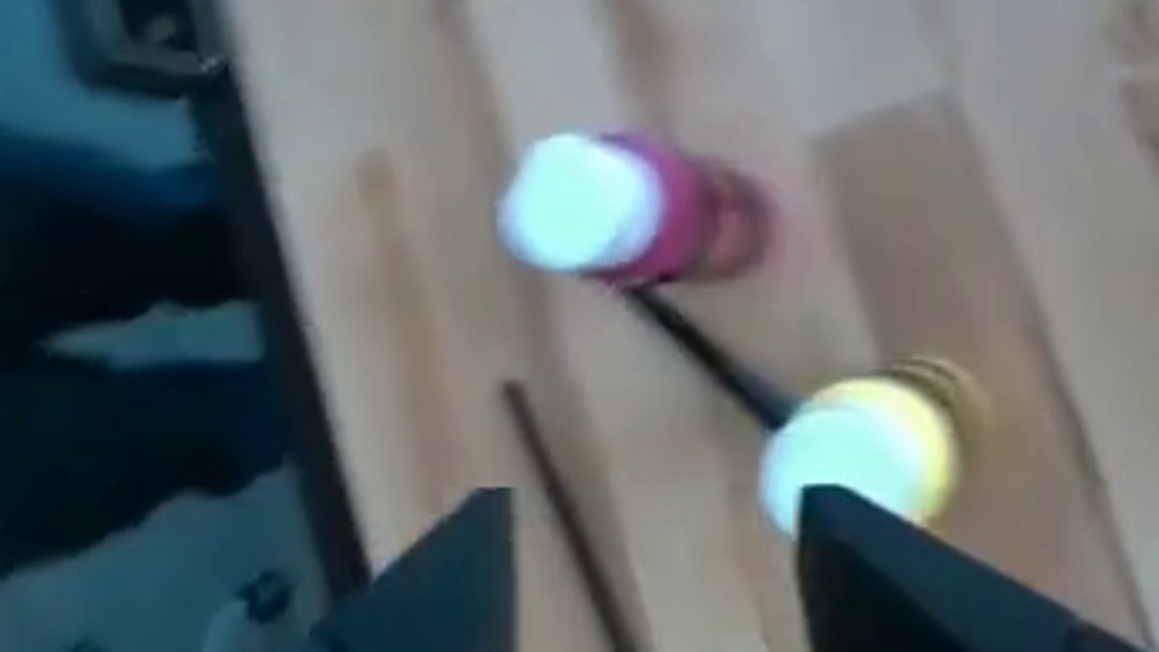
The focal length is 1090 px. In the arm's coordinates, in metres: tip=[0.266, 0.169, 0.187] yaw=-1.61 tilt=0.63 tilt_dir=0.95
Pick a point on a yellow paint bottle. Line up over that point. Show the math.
Yellow paint bottle: at (875, 438)
Where the gripper would land: (958, 413)
Gap right in the picture ≈ -0.008 m
Gap up in the picture ≈ -0.002 m
Picture right, in the arm's axes = (cos(yaw), sin(yaw)) = (cos(-1.61), sin(-1.61)) = (-0.039, -0.999)
Picture up, in the arm's axes = (-sin(yaw), cos(yaw)) = (0.999, -0.039)
Move = gap right * picture right + gap up * picture up = -0.008 * (-0.039, -0.999) + (-0.002) * (0.999, -0.039) = (-0.002, 0.008) m
Target = tip + move = (0.266, 0.169) + (-0.002, 0.008) = (0.264, 0.177) m
Distance to move = sqrt((-0.002)^2 + 0.008^2) = 0.008 m
Lined up before moving (within 0.02 m)? 0.008 < 0.02, so yes
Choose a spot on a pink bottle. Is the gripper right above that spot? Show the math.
Pink bottle: at (629, 210)
Where the gripper would land: (958, 413)
Gap right in the picture ≈ -0.058 m
Gap up in the picture ≈ 0.041 m
Picture right, in the arm's axes = (cos(yaw), sin(yaw)) = (cos(-1.61), sin(-1.61)) = (-0.039, -0.999)
Picture up, in the arm's axes = (-sin(yaw), cos(yaw)) = (0.999, -0.039)
Move = gap right * picture right + gap up * picture up = -0.058 * (-0.039, -0.999) + 0.041 * (0.999, -0.039) = (0.043, 0.056) m
Target = tip + move = (0.266, 0.169) + (0.043, 0.056) = (0.309, 0.225) m
Distance to move = sqrt(0.043^2 + 0.056^2) = 0.071 m
Lined up (within 0.02 m)? 0.071 >= 0.02, so no
